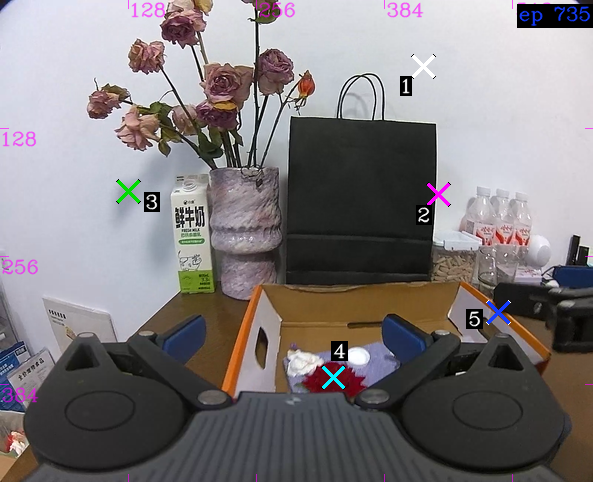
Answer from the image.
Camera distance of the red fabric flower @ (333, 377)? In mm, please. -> 263mm
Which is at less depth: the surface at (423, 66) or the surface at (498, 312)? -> the surface at (498, 312)
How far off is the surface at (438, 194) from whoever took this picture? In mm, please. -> 536mm
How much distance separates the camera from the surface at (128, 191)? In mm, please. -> 610mm
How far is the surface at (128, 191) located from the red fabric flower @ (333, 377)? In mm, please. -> 646mm
